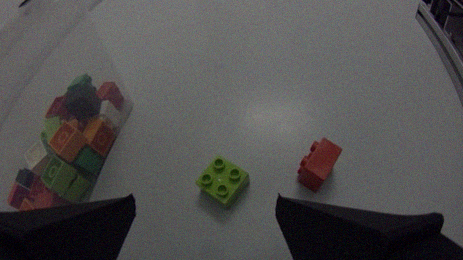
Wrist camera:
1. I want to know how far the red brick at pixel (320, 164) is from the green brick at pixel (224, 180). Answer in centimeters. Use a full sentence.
Measured in 3D, the distance from the red brick at pixel (320, 164) to the green brick at pixel (224, 180) is 7.5 cm.
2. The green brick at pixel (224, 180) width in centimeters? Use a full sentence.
The real-world width of the green brick at pixel (224, 180) is close to 3.4 cm.
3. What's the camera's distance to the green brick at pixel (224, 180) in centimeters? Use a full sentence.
Seen from the camera, the green brick at pixel (224, 180) lies at a depth of 17.6 cm.
